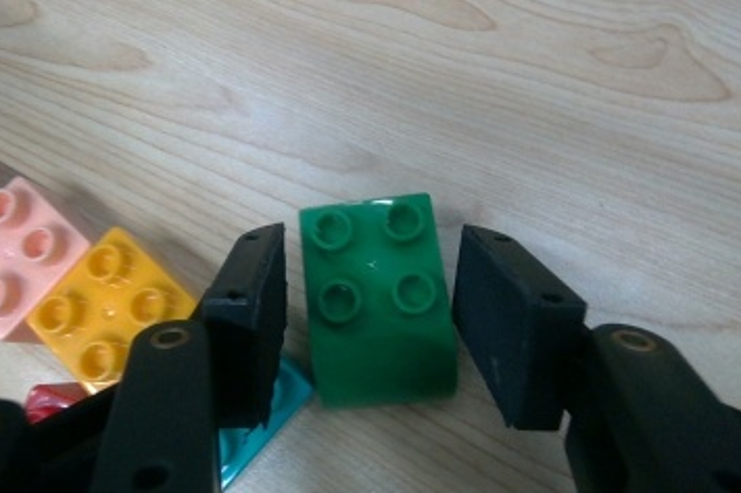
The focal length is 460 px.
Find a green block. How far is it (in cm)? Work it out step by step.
Location: (380, 326)
Edge pixels: (366, 202), (389, 401)
Size in pixels = √((389 - 366)² + (401 - 202)²) = 200 px
Physical size ≈ 4.6 cm
Depth = focal length · physical size / size in pixels = 460 · 4.6 / 200 = 10.6 cm
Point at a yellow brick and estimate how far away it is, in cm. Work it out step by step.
Location: (117, 295)
Edge pixels: (62, 359), (157, 263)
Size in pixels = √((157 - 62)² + (359 - 263)²) = 135 px
Physical size ≈ 3.1 cm
Depth = focal length · physical size / size in pixels = 460 · 3.1 / 135 = 10.6 cm
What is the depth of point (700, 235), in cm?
11.6
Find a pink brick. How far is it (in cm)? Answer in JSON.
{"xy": [7, 257], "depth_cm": 11.4}
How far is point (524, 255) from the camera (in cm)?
8.2
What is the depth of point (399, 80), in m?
0.138
